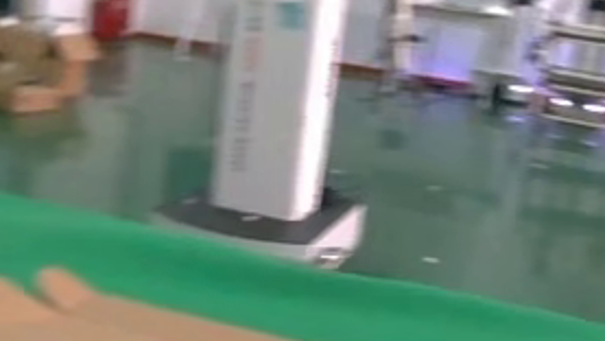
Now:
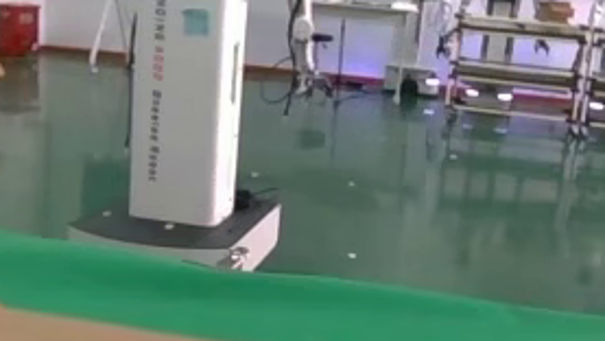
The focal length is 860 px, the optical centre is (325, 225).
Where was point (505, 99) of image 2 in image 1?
[596, 111]
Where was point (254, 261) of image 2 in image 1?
[340, 260]
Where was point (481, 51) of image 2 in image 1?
[575, 60]
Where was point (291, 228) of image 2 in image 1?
[374, 228]
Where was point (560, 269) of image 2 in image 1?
out of view
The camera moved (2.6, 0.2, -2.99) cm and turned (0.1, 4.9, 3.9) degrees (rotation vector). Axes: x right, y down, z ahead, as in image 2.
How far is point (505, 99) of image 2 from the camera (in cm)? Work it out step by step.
In image 1: (596, 111)
Lens distortion: small
With the camera's turn undone = (596, 111) rotated by (-0.1, -4.9, -3.9) degrees = (509, 100)
Shift in x = 509 - 505 = 4 px, too small to triangulate
Estimated depth ~ 614.4 cm
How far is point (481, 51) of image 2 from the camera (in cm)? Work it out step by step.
In image 1: (575, 60)
Lens distortion: small
With the camera's turn undone = (575, 60) rotated by (-0.1, -4.9, -3.9) degrees = (486, 51)
Shift in x = 486 - 481 = 5 px, too small to triangulate
Estimated depth ~ 601.6 cm
